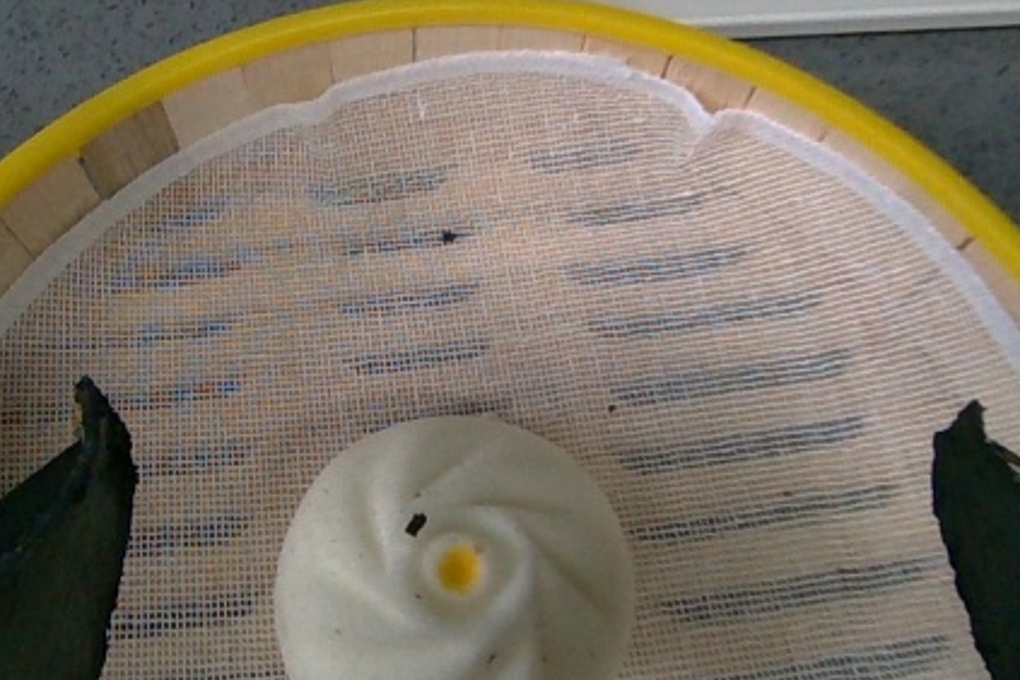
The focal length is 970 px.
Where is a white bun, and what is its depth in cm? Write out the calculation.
Location: (449, 604)
Edges: (293, 521), (610, 679)
Size in pixels = √((610 - 293)² + (679 - 521)²) = 354 px
Actual size ≈ 5.4 cm
Distance from the camera = focal length × actual size / size in pixels = 970 × 5.4 / 354 = 14.8 cm
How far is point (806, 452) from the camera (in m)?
0.183
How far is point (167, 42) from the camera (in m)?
0.262
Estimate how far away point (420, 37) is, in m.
0.193
